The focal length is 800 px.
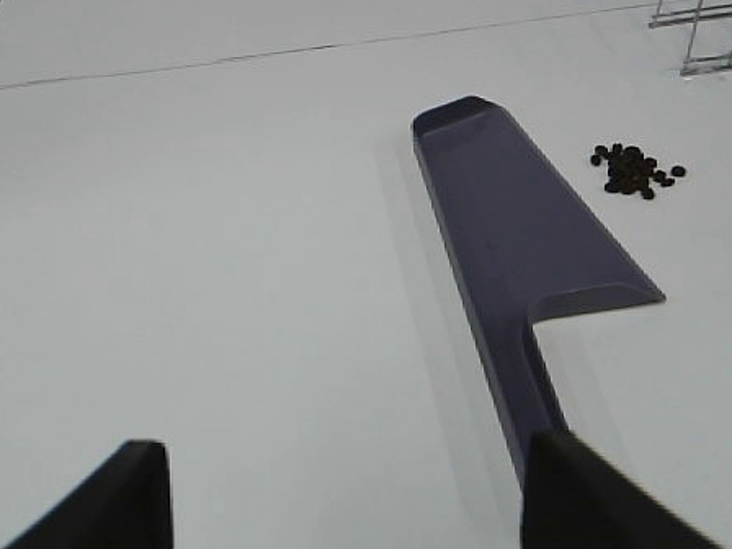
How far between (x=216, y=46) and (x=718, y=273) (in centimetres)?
46.1

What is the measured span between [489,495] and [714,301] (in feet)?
0.623

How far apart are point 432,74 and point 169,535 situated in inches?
23.39

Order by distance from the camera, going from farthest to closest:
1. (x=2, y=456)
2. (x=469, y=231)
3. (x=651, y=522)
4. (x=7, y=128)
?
(x=7, y=128), (x=469, y=231), (x=2, y=456), (x=651, y=522)

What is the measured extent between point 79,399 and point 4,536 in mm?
84

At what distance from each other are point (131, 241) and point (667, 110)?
406 mm

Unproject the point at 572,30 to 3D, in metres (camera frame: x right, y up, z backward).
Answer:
(0.177, 0.210, -0.704)

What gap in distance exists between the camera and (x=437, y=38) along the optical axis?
70.8 centimetres

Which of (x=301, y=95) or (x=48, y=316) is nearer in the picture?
(x=48, y=316)

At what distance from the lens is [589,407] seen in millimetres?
434

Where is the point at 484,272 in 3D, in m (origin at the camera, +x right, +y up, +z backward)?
(0.075, 0.002, -0.512)

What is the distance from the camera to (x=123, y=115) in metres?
0.654

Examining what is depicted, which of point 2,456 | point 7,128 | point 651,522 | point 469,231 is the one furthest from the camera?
point 7,128

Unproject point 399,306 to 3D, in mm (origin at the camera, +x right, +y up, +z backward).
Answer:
(20, -19, -492)

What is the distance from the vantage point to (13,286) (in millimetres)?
526

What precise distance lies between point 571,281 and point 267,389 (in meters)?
0.197

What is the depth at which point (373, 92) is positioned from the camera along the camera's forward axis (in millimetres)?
656

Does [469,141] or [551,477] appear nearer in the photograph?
[551,477]

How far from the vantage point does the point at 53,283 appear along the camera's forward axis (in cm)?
52.5

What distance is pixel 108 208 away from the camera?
575 millimetres

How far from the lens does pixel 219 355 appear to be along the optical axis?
0.475 metres

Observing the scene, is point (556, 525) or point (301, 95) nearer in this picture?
point (556, 525)

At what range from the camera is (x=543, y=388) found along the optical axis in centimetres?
44.6
